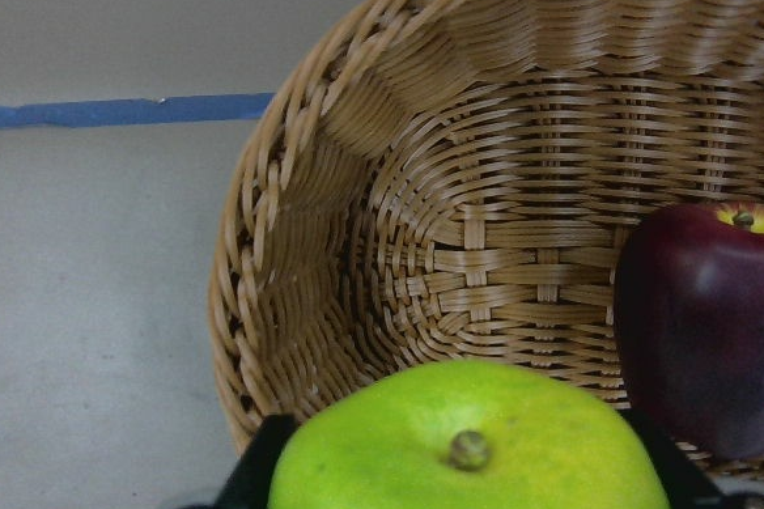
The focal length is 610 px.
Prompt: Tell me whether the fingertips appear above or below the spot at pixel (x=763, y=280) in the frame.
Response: Below.

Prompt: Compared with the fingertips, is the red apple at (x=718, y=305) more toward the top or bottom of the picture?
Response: Top.

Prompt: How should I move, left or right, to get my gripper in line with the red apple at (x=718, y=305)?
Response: Right.

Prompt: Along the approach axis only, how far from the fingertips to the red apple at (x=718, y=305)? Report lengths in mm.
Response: About 45 mm.

